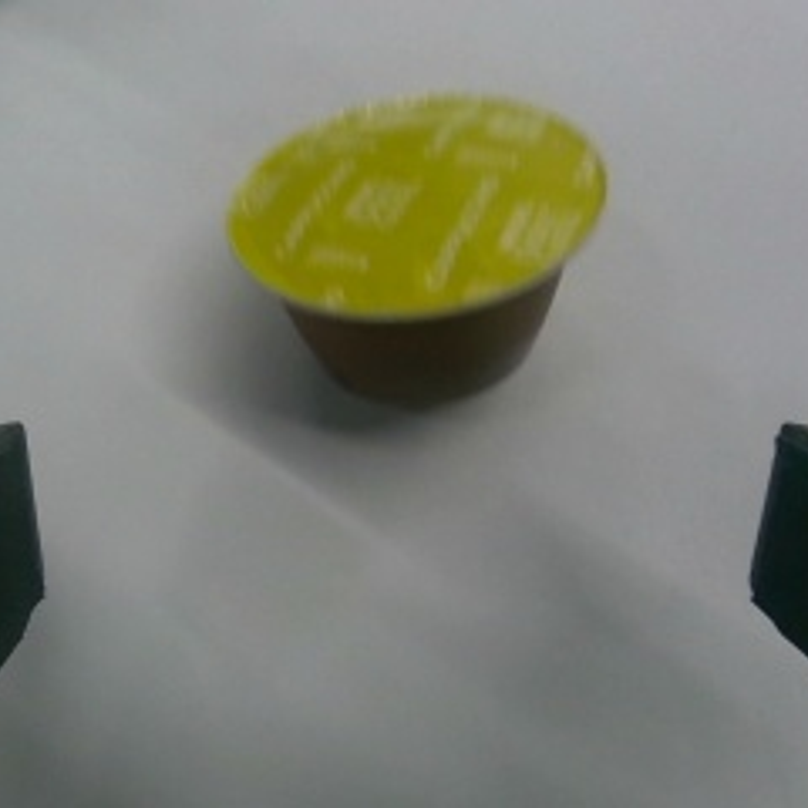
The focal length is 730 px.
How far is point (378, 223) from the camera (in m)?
0.10
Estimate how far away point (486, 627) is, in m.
0.12
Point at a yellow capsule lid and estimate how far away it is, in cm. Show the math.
Location: (415, 210)
Opposite edges: (231, 230), (605, 183)
Span in the image = √((605 - 231)² + (230 - 183)²) = 377 px
True span ≈ 5.1 cm
Distance = focal length × true span / span in the image = 730 × 5.1 / 377 = 9.9 cm
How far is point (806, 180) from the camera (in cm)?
15.1
